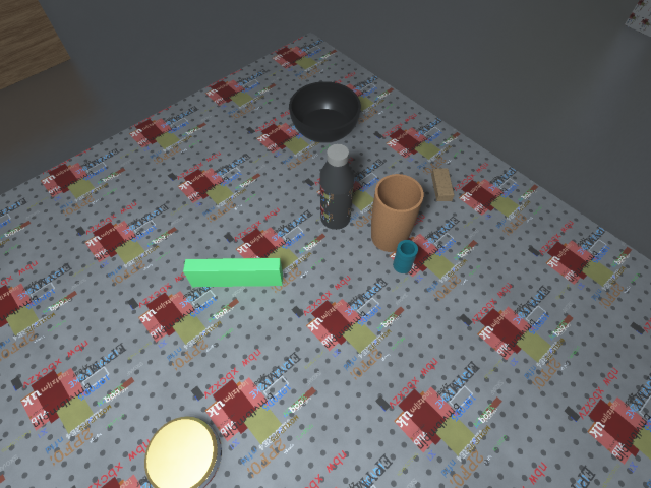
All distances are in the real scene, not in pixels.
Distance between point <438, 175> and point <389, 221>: 7.8 in
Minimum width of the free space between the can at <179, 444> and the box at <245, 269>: 7.6 in
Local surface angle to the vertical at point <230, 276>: 1°
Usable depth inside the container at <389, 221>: 4.5 in
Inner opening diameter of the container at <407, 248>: 0.8 in
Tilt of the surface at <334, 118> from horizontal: 0°
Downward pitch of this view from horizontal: 58°
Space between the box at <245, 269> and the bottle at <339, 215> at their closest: 4.4 in
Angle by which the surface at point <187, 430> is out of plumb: 90°
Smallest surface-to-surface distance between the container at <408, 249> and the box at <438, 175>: 5.1 in
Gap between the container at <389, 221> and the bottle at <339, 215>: 1.4 in
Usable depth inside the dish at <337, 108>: 1.9 in
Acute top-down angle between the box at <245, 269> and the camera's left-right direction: 1°
